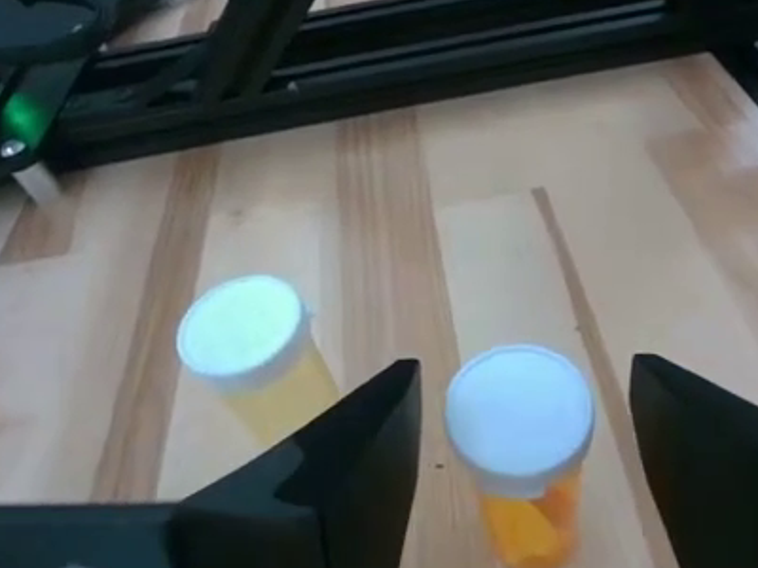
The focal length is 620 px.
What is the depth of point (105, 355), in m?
0.21
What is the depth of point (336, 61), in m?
0.28
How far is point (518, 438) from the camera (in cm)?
10.5
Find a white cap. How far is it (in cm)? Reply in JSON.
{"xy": [522, 406], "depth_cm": 10.8}
